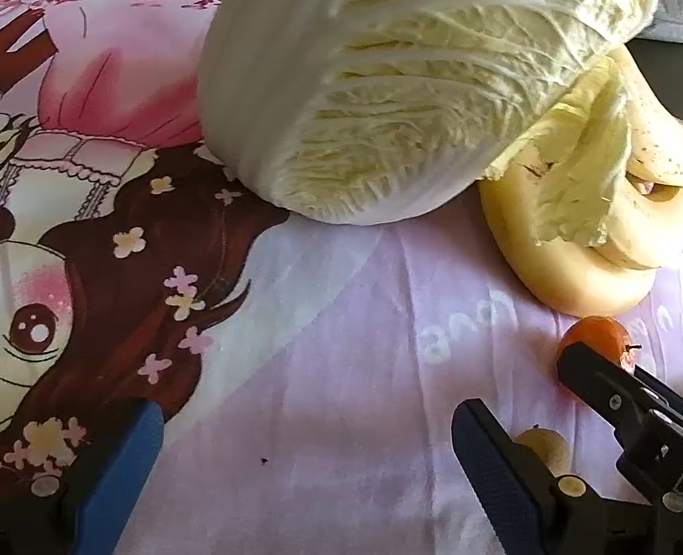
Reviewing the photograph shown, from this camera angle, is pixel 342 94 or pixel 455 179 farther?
pixel 455 179

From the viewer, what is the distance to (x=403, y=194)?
0.415 feet

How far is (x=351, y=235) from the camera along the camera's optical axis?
164 millimetres

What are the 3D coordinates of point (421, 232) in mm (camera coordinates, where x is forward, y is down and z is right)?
(173, -20, 35)

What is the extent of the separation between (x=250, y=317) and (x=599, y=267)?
0.532 feet

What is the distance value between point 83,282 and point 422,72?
12.9 cm

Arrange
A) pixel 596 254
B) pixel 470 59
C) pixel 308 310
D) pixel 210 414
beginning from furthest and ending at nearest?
pixel 596 254, pixel 308 310, pixel 210 414, pixel 470 59

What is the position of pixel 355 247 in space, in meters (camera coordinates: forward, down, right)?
(0.162, -0.012, 0.006)

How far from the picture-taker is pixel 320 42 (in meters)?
0.08

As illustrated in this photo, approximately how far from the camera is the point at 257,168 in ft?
0.42

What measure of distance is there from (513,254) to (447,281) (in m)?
0.03

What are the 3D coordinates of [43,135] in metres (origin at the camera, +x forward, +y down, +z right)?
(0.144, -0.069, -0.138)

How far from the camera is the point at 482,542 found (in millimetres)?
122

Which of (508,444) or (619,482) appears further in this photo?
(619,482)

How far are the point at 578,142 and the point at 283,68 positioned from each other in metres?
0.08

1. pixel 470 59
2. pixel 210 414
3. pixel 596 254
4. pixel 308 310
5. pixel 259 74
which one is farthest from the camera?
pixel 596 254

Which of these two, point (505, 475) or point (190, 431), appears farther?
point (190, 431)

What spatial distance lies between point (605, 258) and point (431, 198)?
0.11 metres

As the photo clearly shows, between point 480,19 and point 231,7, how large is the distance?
68 mm

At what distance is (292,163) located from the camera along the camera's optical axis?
0.12 metres

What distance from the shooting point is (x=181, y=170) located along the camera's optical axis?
0.16 metres

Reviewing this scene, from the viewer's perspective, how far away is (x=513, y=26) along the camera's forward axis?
0.223ft

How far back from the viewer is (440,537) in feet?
0.39
